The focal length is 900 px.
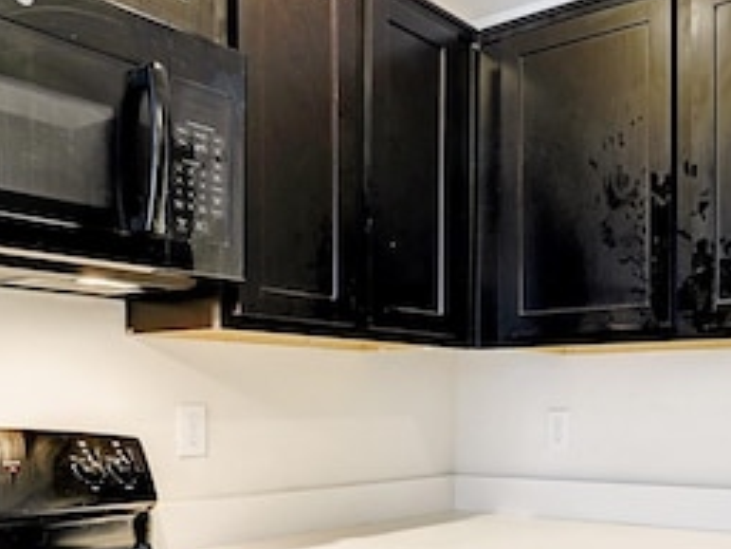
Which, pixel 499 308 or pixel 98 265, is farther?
pixel 499 308

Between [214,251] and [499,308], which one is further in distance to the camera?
[499,308]

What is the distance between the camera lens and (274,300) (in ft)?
6.07

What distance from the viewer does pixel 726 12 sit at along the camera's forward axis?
195 centimetres

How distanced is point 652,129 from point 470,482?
121 centimetres

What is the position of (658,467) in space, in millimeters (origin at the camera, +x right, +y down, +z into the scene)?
(783, 514, 2289)

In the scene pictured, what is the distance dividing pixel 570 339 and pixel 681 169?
1.55ft

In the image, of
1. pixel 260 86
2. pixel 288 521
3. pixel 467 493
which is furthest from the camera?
pixel 467 493

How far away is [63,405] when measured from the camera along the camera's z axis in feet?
6.17

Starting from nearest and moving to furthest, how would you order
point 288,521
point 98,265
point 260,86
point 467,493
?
point 98,265 → point 260,86 → point 288,521 → point 467,493

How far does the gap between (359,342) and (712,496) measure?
97 cm

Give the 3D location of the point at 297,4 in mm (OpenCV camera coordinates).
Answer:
(-123, -536, 1986)

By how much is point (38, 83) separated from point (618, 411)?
1613mm

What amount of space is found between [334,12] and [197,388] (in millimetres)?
874

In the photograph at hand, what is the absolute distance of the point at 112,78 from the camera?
1.56m

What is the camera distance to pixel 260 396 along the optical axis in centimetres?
225

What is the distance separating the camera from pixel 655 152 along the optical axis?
203 centimetres

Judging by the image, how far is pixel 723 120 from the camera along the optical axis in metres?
1.93

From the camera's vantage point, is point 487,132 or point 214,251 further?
point 487,132

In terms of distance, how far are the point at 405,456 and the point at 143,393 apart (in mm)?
884

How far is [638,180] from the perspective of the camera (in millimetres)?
2057

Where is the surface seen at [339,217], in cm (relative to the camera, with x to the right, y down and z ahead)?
(-4, -11, 201)

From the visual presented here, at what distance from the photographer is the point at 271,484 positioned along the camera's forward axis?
2250 millimetres
